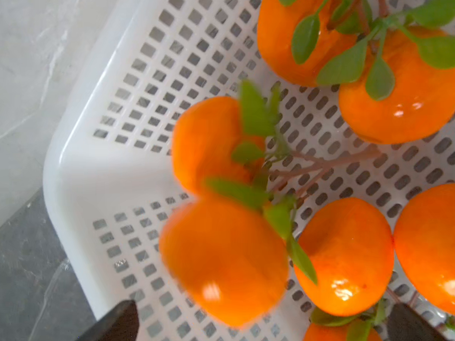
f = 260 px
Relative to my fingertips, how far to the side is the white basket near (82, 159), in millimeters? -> Left 116 mm.
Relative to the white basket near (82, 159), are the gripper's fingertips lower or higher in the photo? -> Lower.
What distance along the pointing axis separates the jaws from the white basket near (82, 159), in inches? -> 3.3 in.
